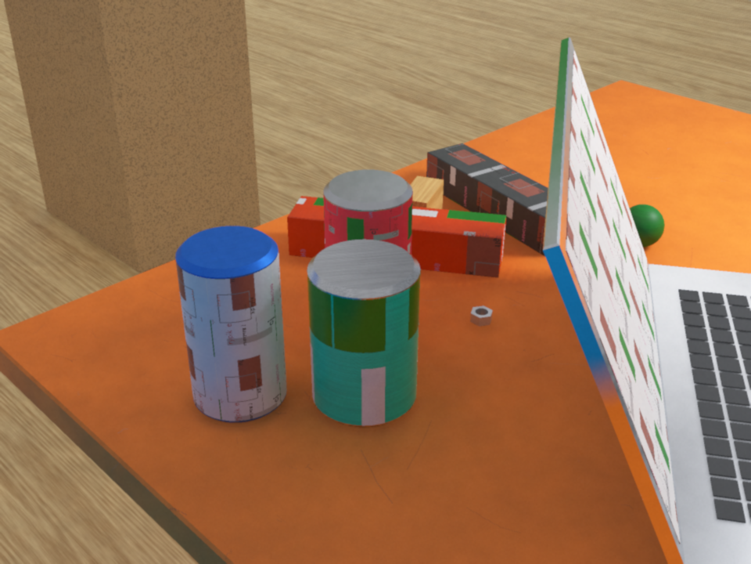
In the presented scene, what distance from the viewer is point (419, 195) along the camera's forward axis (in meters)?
0.845

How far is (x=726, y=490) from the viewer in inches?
21.43

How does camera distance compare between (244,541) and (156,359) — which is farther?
(156,359)

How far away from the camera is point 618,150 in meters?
1.035

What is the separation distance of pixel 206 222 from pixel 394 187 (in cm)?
169.8

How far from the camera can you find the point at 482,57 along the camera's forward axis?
12.306ft

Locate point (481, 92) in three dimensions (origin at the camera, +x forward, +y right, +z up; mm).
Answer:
(3377, 398, 713)

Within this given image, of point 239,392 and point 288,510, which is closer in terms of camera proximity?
point 288,510

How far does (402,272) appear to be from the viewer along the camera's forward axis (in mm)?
575

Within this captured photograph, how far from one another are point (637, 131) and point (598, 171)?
0.500 meters

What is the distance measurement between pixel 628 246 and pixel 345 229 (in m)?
0.212

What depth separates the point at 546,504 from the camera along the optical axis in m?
0.552

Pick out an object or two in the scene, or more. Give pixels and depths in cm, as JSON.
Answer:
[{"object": "box", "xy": [492, 190], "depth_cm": 85.7}, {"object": "ball", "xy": [648, 223], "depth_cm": 81.0}]

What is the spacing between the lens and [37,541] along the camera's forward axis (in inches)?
57.76

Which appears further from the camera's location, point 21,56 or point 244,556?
point 21,56

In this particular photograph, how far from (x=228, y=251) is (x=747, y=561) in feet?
1.164

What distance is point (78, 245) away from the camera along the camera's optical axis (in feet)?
7.661

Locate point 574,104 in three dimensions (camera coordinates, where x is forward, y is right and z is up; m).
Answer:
(0.604, 0.134, 0.119)
